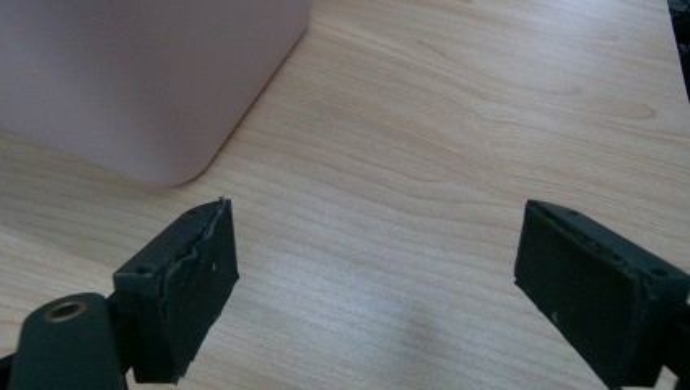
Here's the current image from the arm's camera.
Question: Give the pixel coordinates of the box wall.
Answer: (147, 80)

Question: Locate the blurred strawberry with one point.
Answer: not visible

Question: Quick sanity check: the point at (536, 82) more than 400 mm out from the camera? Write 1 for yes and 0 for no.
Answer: 0

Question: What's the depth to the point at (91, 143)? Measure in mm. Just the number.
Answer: 140

